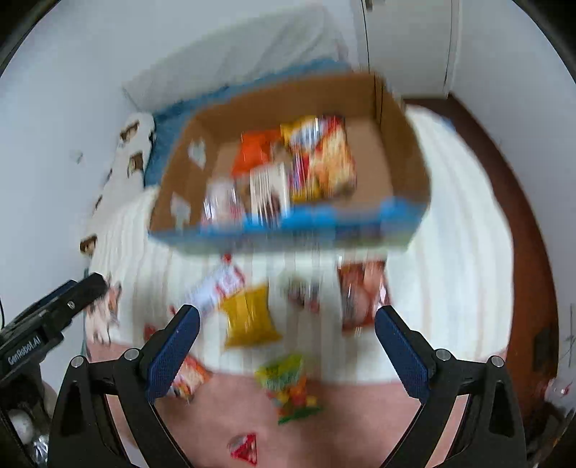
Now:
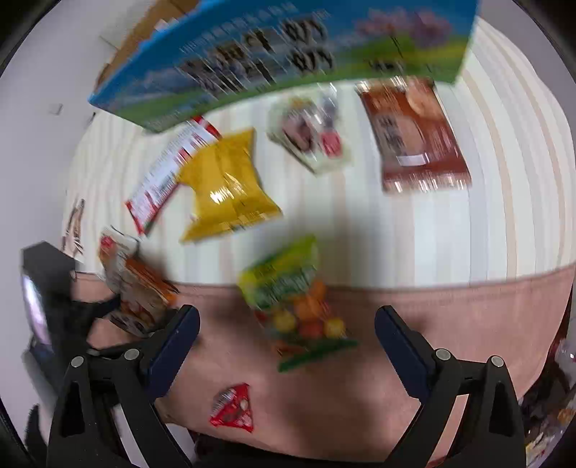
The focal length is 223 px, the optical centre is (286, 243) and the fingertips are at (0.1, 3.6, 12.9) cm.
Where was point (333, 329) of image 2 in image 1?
[310, 402]
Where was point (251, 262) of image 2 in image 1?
[264, 365]
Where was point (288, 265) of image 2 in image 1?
[286, 368]
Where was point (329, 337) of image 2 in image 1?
[308, 406]
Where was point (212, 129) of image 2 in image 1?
[238, 273]
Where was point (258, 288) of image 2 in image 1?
[268, 379]
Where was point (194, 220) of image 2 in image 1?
[228, 337]
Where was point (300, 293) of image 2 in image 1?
[292, 383]
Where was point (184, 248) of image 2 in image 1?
[219, 351]
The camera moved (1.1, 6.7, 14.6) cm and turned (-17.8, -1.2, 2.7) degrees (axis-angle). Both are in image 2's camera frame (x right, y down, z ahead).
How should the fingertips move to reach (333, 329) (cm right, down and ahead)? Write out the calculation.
In image 1: (310, 402)
Lens distortion: too large to triangulate
Depth by eye ≈ 16.1 cm
Right of the camera ≈ 3.7 cm
Down from the camera ≈ 6.6 cm
From the fingertips = (right, down, depth) - fingertips = (3.7, 6.6, 16.1) - (0.1, 3.6, 12.9) = (3.6, 3.0, 3.2) cm
Would closing now pinch that exact spot? no
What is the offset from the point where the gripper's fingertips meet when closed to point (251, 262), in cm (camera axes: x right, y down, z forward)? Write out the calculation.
In image 1: (264, 365)
Lens distortion: too large to triangulate
Depth by eye ≈ 19.0 cm
Right of the camera = (x - centre x) × depth / focal length = (251 - 286) × 19.0 / 223 = -3.0 cm
Down from the camera = (y - centre y) × depth / focal length = (262 - 243) × 19.0 / 223 = 1.6 cm
From the fingertips = (right, down, depth) - fingertips = (-3.0, 1.6, 19.0) - (0.1, 3.6, 12.9) = (-3.1, -2.0, 6.1) cm
Would closing now pinch that exact spot? no
